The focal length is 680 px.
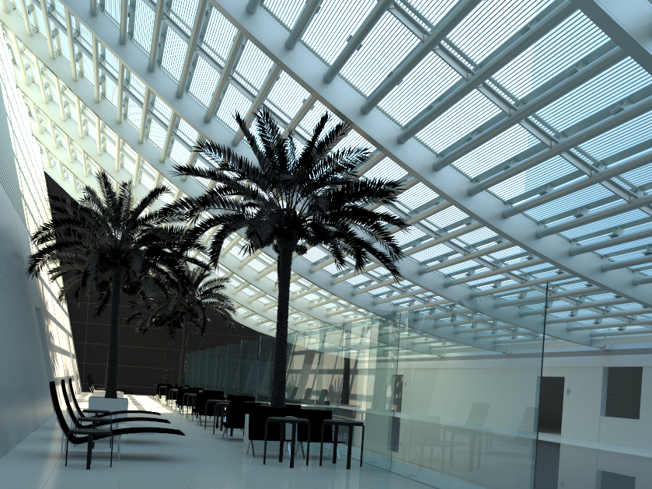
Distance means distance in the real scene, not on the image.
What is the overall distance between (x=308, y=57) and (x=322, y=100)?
0.84m

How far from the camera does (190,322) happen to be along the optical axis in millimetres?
39892

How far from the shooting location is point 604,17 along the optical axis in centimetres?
915

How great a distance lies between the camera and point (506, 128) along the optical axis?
12.6 m

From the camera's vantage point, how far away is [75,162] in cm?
3657

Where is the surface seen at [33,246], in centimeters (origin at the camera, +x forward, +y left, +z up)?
(2345, 985, -11)

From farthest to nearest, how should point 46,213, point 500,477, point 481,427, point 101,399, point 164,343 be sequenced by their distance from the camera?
1. point 164,343
2. point 46,213
3. point 101,399
4. point 481,427
5. point 500,477

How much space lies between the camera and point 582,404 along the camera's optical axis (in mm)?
23853

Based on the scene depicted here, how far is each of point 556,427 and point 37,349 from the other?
2394 cm

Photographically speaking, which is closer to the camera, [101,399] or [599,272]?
[599,272]

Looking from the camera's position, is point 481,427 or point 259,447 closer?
point 481,427

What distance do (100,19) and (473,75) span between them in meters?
11.8

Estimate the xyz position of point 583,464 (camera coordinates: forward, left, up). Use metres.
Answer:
(14.43, -5.76, -4.83)

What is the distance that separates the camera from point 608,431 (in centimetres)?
2236

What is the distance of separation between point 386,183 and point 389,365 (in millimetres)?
4563

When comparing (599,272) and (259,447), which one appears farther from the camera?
(599,272)

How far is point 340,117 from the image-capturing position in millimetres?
14790

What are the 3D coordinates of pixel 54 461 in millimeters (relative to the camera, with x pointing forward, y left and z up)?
(9492, 3973, -3111)

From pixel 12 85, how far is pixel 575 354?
2376cm

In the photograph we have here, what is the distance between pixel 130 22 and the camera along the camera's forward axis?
760 inches

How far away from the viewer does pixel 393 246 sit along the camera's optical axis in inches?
576

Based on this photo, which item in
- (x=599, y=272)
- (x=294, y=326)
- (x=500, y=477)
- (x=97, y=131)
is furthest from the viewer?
(x=294, y=326)

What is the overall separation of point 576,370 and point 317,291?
36.9 ft
